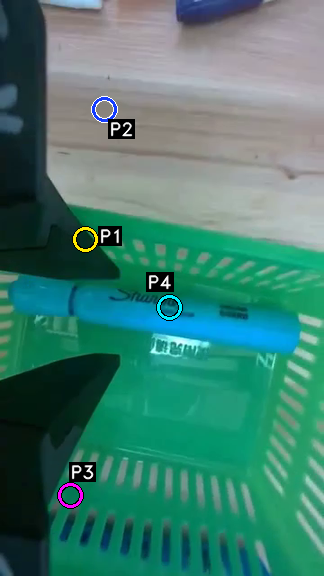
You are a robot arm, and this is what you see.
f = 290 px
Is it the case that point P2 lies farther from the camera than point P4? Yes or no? Yes.
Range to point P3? Roughly 122 mm.
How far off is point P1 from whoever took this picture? Roughly 77 mm.
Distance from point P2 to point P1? Roughly 93 mm.
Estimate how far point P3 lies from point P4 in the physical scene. Roughly 90 mm.
